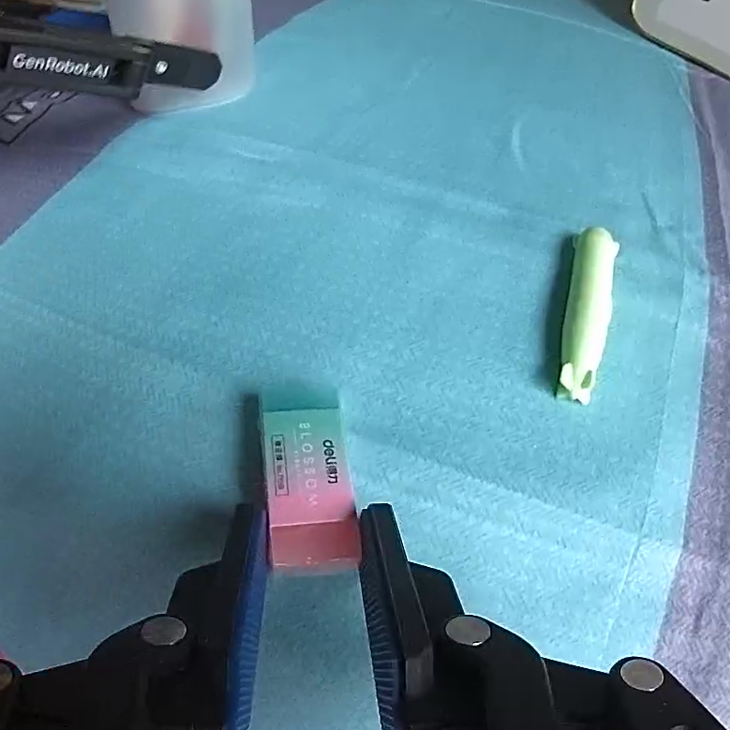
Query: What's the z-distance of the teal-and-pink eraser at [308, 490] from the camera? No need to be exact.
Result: Close to 5 inches.
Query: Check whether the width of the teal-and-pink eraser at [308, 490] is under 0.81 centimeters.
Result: No.
